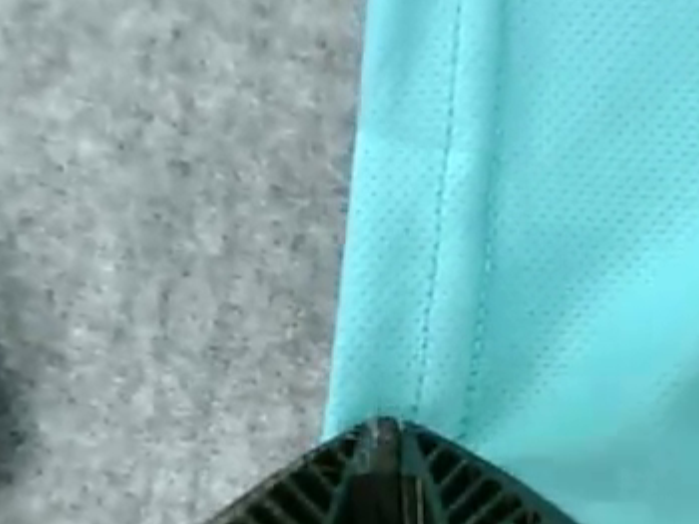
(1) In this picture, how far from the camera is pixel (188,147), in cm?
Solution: 14.3
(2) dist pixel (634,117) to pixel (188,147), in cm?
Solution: 6.7
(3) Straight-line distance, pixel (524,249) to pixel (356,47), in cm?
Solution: 4.0
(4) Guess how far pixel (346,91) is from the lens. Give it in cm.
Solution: 13.7
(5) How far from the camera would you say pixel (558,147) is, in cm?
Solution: 12.3
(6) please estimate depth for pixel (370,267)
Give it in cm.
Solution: 12.7
